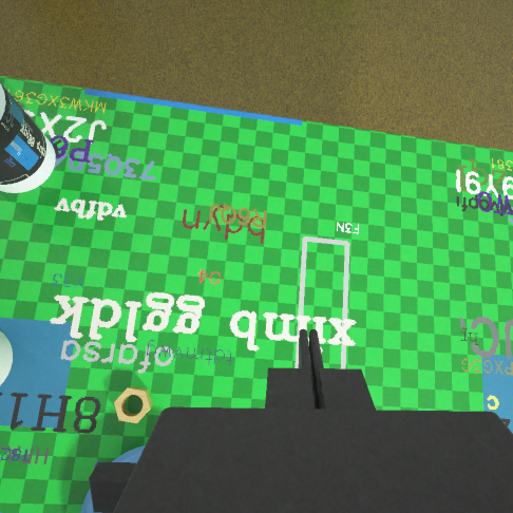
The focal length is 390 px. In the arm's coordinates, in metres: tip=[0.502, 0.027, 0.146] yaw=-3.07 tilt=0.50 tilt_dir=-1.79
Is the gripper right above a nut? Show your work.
Nut: at (124, 411)
Where the gripper would land: (271, 350)
Error right in the image ≈ -0.092 m
Error up in the image ≈ -0.038 m
Image right, in the arm's axes = (cos(yaw), sin(yaw)) = (cos(-3.07), sin(-3.07)) = (-0.997, -0.072)
Image up, in the arm's axes = (-sin(yaw), cos(yaw)) = (0.072, -0.997)
Move = error right · image right + error up · image up = -0.092 · (-0.997, -0.072) + (-0.038) · (0.072, -0.997) = (0.089, 0.045) m
Goal = tip + move = (0.502, 0.027) + (0.089, 0.045) = (0.591, 0.072) m
Distance to move = √(0.089² + 0.045²) = 0.100 m
Lined up (within 0.02 m)? 0.100 ≥ 0.02, so no
